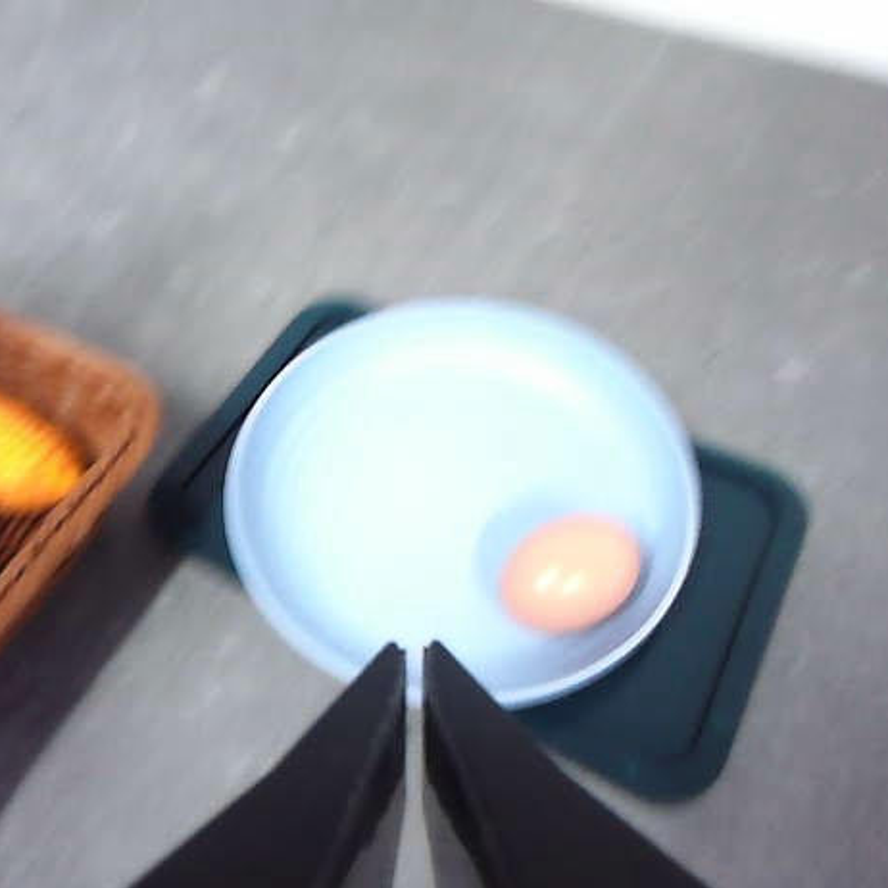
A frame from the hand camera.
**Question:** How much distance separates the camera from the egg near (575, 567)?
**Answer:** 33.3 cm

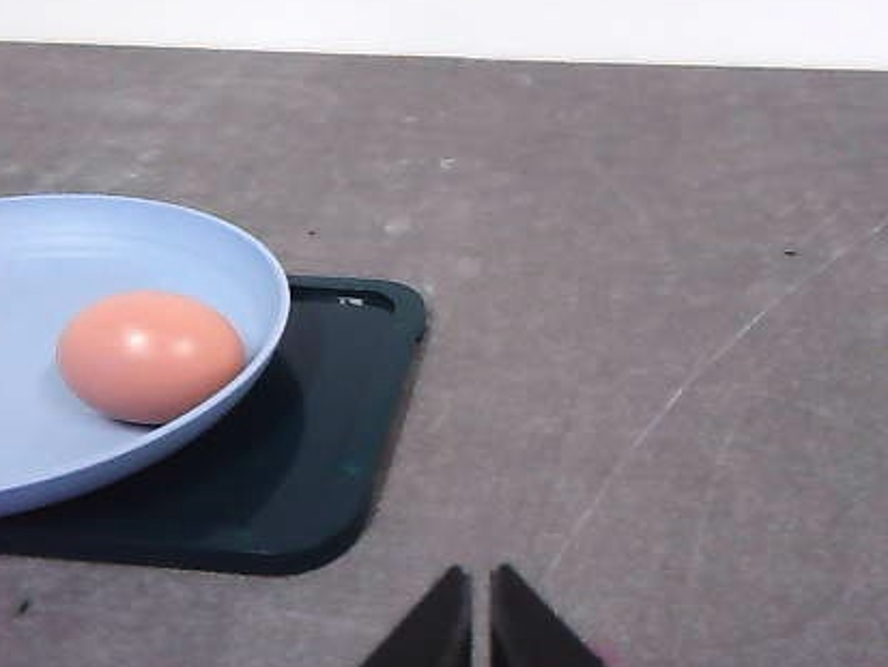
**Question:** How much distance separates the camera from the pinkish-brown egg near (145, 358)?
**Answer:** 30.3 cm

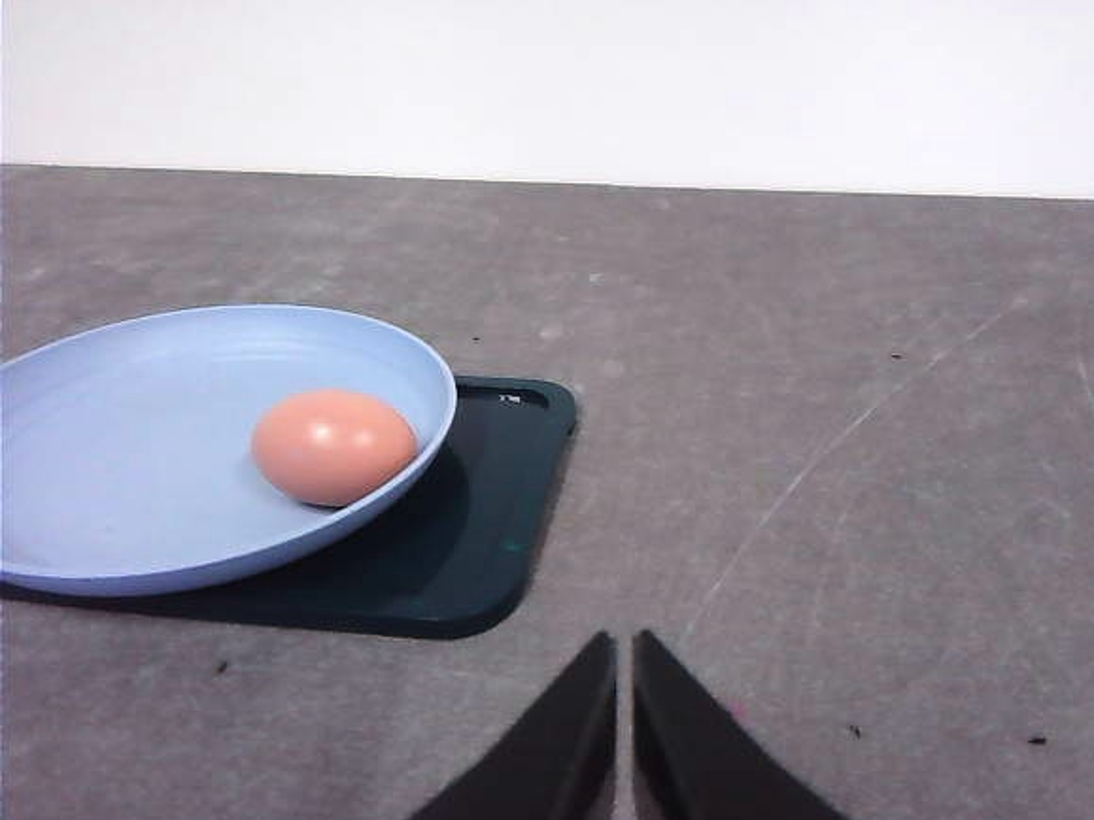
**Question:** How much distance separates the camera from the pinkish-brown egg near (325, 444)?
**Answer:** 30.3 cm

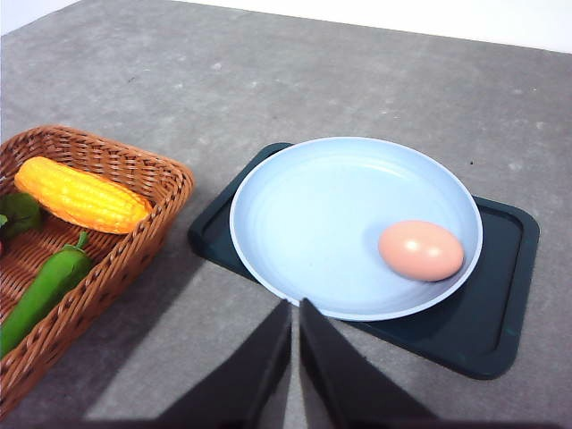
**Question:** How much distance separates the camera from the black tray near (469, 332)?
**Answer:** 27.8 cm

